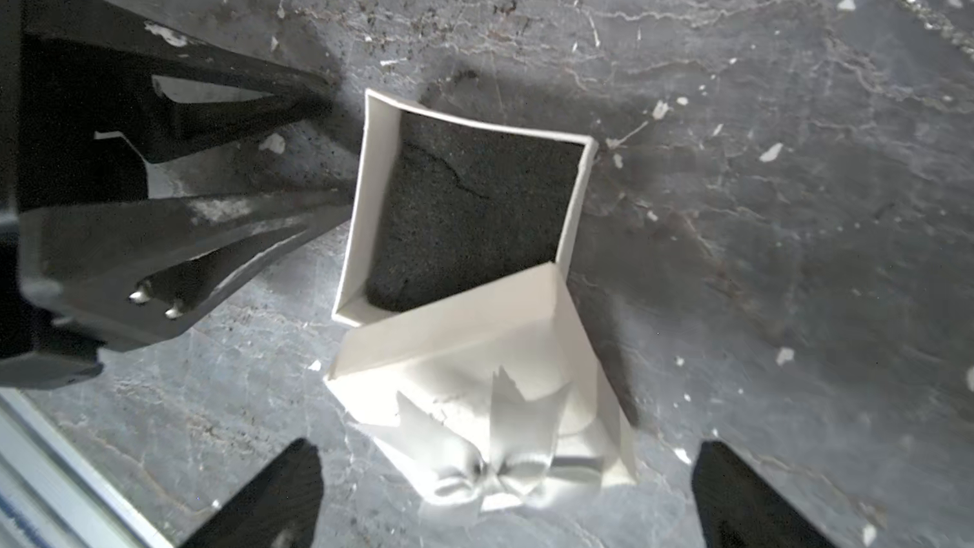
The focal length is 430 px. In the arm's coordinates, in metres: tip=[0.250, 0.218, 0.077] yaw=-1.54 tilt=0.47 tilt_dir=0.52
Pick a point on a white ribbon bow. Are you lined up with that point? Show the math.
White ribbon bow: at (551, 481)
Spot straight below the gripper: (553, 411)
Gap right in the picture ≈ -0.002 m
Gap up in the picture ≈ -0.023 m
Picture right, in the arm's axes = (cos(yaw), sin(yaw)) = (cos(-1.54), sin(-1.54)) = (0.031, -1.000)
Picture up, in the arm's axes = (-sin(yaw), cos(yaw)) = (1.000, 0.031)
Move = gap right × picture right + gap up × picture up = -0.002 × (0.031, -1.000) + (-0.023) × (1.000, 0.031) = (-0.023, 0.001) m
Target = tip + move = (0.250, 0.218) + (-0.023, 0.001) = (0.227, 0.219) m
Distance to move = √((-0.023)² + 0.001²) = 0.023 m
Lined up (within 0.02 m)? 0.023 ≥ 0.02, so no
